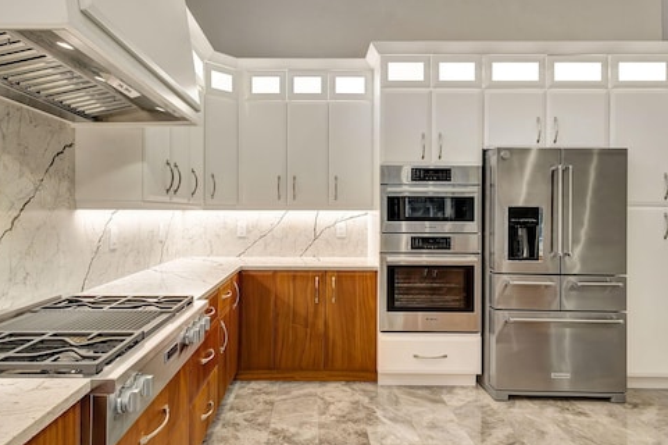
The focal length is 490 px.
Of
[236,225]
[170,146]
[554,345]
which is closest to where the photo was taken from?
[170,146]

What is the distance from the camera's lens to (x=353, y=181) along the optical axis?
4058 mm

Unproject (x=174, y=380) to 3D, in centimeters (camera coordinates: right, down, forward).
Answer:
(-63, 62, 195)

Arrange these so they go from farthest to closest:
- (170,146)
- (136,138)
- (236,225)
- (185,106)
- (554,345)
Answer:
1. (236,225)
2. (554,345)
3. (170,146)
4. (136,138)
5. (185,106)

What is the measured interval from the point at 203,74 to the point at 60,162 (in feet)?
5.43

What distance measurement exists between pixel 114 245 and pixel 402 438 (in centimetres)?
203

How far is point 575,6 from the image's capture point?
442cm

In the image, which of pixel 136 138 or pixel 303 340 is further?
pixel 303 340

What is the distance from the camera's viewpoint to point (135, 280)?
2.93 meters

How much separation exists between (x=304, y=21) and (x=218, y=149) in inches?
56.4

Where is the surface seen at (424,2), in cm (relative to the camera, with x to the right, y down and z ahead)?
(81, -198, 438)

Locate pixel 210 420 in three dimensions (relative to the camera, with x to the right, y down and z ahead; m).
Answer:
(-0.71, 1.13, 2.85)

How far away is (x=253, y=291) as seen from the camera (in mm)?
3785

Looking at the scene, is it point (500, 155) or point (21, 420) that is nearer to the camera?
point (21, 420)

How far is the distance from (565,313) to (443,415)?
1158 mm

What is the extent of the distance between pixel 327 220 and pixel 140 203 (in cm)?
205

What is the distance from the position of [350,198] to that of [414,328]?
44.9 inches

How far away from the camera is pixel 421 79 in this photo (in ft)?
12.2

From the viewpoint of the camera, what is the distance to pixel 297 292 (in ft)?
12.5

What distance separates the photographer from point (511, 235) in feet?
11.8

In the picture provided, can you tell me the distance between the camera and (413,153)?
12.2 ft

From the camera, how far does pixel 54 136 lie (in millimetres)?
2254

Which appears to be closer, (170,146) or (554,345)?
(170,146)
